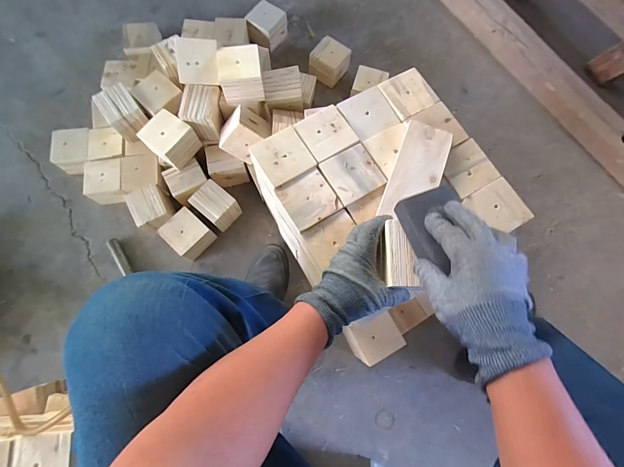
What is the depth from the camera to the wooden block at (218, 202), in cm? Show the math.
Edges: (198, 189), (234, 221)
Real size across the line of sight ~ 12.8 cm
Size in pixels = sqrt((234 - 198)**2 + (221 - 189)**2) = 48 px
Focal length ~ 310 px
Distance from the camera = focal length * real size / size in pixels = 310 * 12.8 / 48 = 82.7 cm
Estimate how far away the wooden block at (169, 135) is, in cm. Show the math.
Edges: (150, 119), (191, 159)
Real size across the line of sight ~ 13.9 cm
Size in pixels = sqrt((191 - 150)**2 + (159 - 119)**2) = 57 px
Distance from the camera = focal length * real size / size in pixels = 310 * 13.9 / 57 = 75.6 cm
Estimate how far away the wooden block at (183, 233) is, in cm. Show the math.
Edges: (171, 217), (204, 251)
Real size across the line of sight ~ 12.2 cm
Size in pixels = sqrt((204 - 171)**2 + (251 - 217)**2) = 47 px
Distance from the camera = focal length * real size / size in pixels = 310 * 12.2 / 47 = 80.5 cm
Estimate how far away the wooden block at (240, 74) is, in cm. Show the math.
Edges: (236, 45), (243, 104)
Real size across the line of sight ~ 13.6 cm
Size in pixels = sqrt((243 - 236)**2 + (104 - 45)**2) = 59 px
Distance from the camera = focal length * real size / size in pixels = 310 * 13.6 / 59 = 71.5 cm
